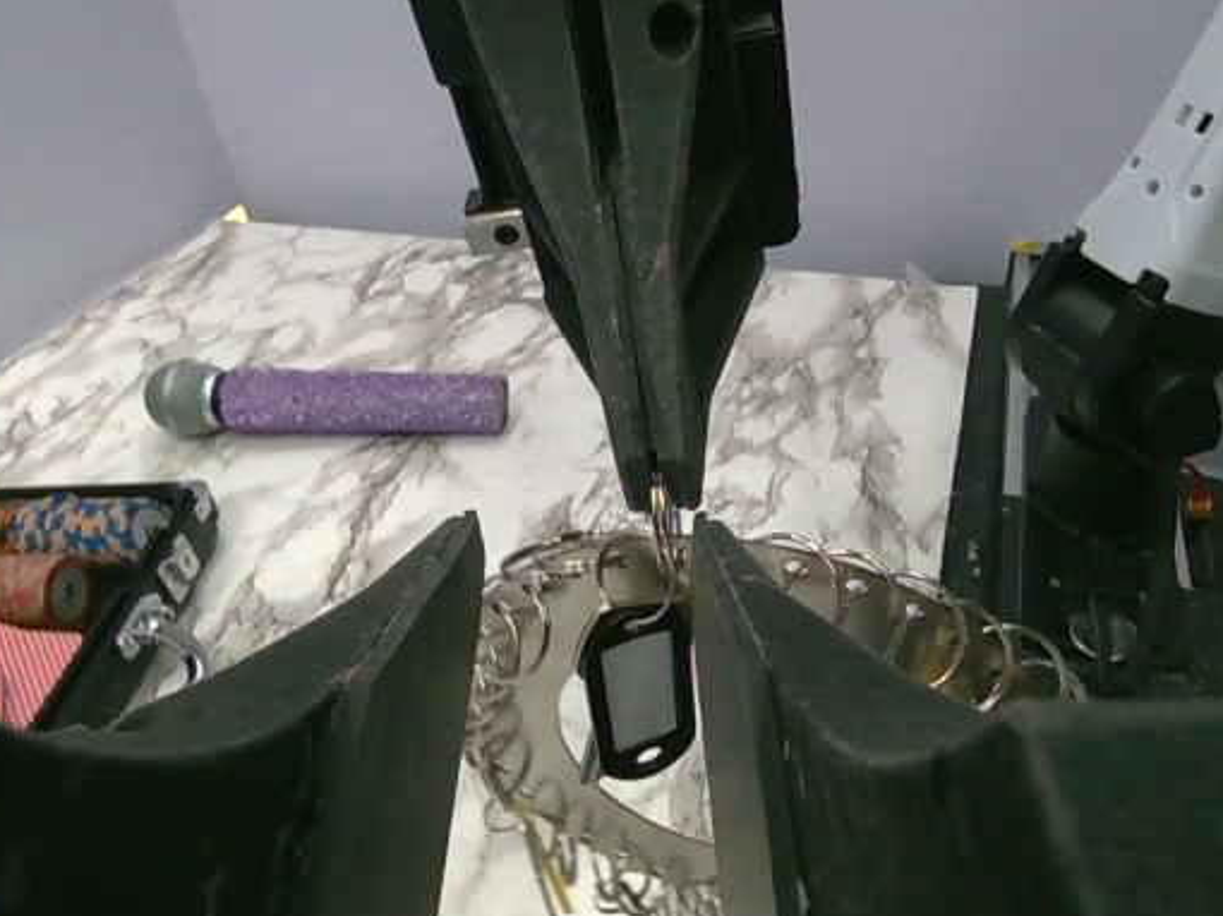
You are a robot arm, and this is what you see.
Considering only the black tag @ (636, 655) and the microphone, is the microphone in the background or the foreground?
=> the background
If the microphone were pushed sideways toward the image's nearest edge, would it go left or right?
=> left
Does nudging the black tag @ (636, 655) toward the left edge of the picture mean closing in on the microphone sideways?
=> yes
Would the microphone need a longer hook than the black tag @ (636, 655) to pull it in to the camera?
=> yes
